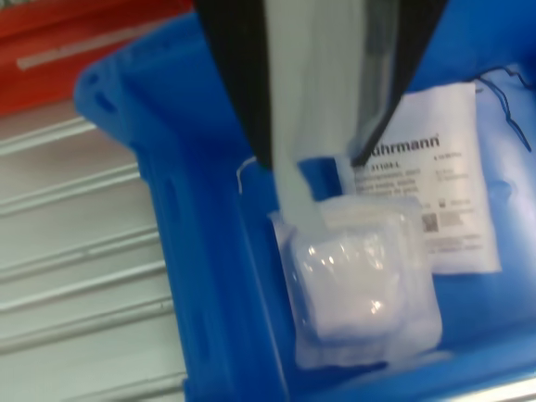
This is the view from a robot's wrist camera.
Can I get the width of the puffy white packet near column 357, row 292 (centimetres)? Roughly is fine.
7 centimetres.
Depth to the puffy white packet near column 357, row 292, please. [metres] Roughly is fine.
0.24 metres.
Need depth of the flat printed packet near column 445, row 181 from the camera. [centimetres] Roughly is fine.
26 centimetres.
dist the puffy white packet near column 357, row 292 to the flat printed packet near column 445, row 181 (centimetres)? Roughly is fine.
7 centimetres.
